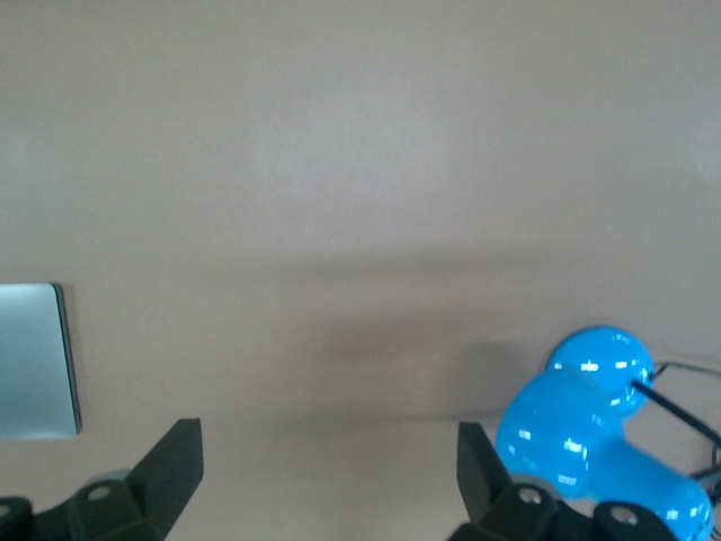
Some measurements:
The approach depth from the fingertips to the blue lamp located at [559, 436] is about 0.161m.
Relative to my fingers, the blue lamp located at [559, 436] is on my right.
